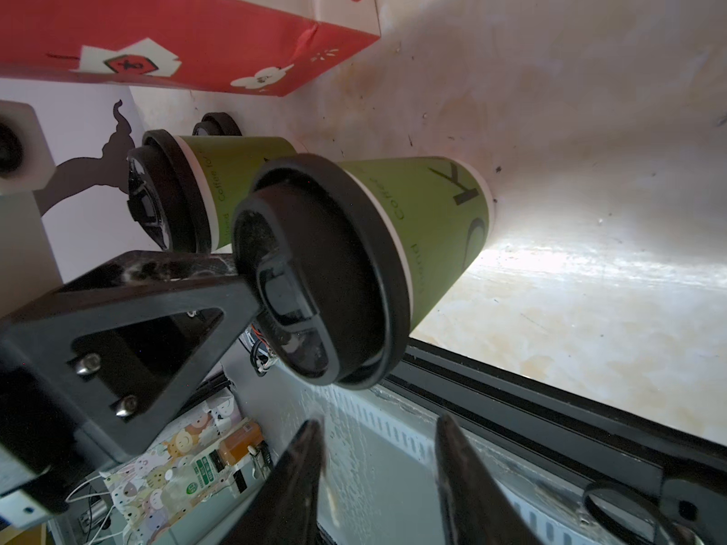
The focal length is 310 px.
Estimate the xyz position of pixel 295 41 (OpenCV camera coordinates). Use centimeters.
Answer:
(-3.5, -11.2, 15.5)

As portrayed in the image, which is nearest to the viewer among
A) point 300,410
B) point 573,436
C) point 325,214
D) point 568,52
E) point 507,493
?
point 325,214

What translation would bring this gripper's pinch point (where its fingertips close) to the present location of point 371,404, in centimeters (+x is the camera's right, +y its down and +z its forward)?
(0.6, 8.6, 23.9)

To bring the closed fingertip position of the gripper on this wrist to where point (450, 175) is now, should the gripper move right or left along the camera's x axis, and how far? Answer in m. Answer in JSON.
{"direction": "right", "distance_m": 0.038}

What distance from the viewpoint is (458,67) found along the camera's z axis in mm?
156

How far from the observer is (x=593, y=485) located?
18.3 cm

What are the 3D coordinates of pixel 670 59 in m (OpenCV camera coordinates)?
(0.112, -0.073, 0.103)

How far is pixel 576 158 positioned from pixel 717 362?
0.328 feet

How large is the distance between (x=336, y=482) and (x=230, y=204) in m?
0.458

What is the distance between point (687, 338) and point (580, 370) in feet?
0.162

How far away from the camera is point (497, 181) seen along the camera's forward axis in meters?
0.162

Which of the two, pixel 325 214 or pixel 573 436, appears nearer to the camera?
pixel 325 214

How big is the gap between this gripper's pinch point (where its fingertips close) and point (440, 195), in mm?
88

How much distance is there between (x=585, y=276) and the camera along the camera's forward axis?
5.85 inches

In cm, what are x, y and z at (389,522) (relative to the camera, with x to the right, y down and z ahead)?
(3.5, 30.4, 41.1)

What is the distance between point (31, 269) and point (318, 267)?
5.74 inches

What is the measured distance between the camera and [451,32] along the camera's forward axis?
152mm

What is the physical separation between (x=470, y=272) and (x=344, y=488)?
0.439 metres

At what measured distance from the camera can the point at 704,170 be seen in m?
0.107

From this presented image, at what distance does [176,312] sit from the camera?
12.5cm

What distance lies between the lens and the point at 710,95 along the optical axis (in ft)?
0.327

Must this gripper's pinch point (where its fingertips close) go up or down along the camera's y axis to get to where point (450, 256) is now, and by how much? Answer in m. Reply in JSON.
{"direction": "up", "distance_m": 0.053}

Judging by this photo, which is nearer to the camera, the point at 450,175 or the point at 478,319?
the point at 450,175

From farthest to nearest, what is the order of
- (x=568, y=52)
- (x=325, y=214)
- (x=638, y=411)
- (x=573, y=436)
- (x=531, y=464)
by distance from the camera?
(x=531, y=464) > (x=573, y=436) > (x=638, y=411) > (x=568, y=52) > (x=325, y=214)

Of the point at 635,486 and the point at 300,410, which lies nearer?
the point at 635,486

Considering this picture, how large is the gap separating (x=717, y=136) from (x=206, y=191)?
0.817 feet

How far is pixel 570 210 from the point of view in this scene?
5.62 inches
